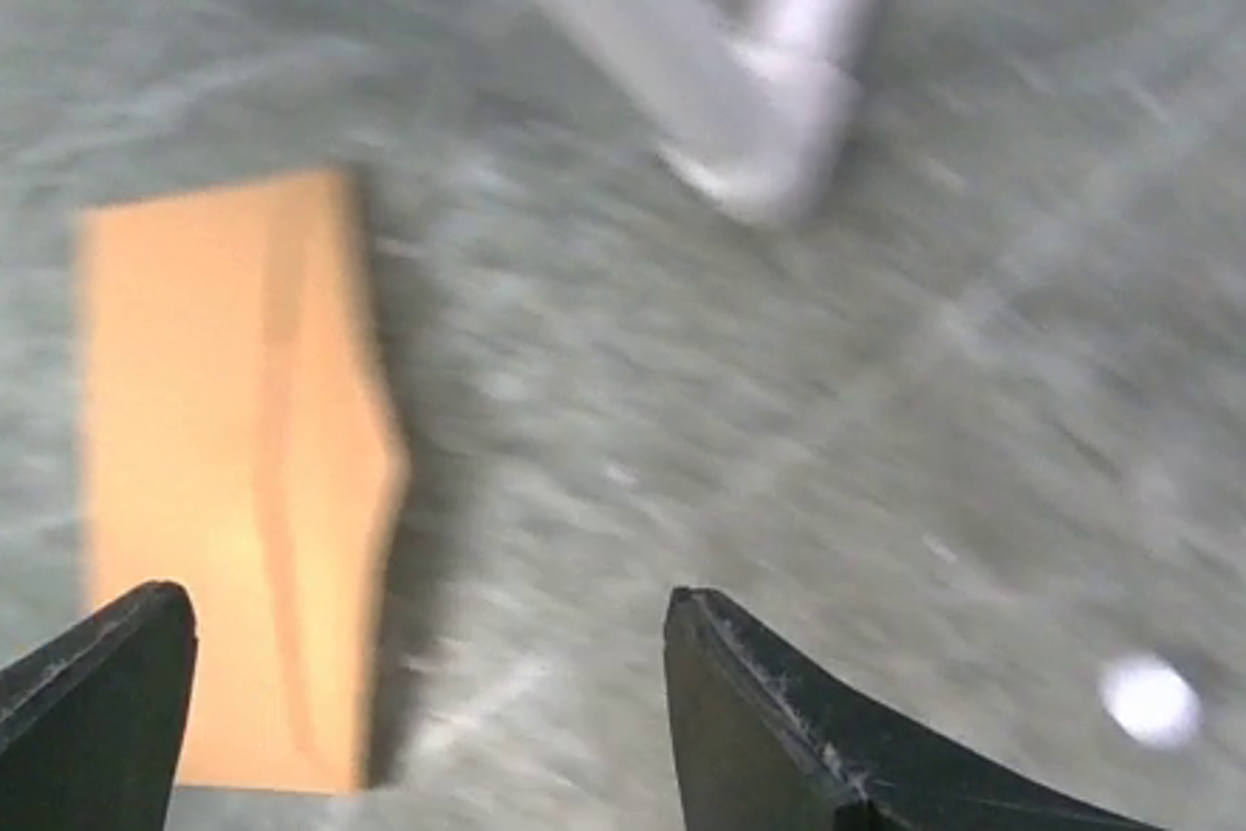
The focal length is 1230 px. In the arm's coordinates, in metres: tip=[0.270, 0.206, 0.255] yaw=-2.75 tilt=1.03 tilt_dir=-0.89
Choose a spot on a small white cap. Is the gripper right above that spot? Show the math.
Small white cap: pixel (1148, 696)
Spot straight below the gripper: (801, 589)
Gap right in the picture ≈ 0.091 m
Gap up in the picture ≈ -0.028 m
Picture right, in the arm's axes = (cos(yaw), sin(yaw)) = (cos(-2.75), sin(-2.75)) = (-0.924, -0.382)
Picture up, in the arm's axes = (-sin(yaw), cos(yaw)) = (0.382, -0.924)
Move = gap right × picture right + gap up × picture up = 0.091 × (-0.924, -0.382) + (-0.028) × (0.382, -0.924) = (-0.095, -0.009) m
Target = tip + move = (0.270, 0.206) + (-0.095, -0.009) = (0.175, 0.197) m
Distance to move = √((-0.095)² + (-0.009)²) = 0.095 m
Lined up (within 0.02 m)? 0.095 ≥ 0.02, so no
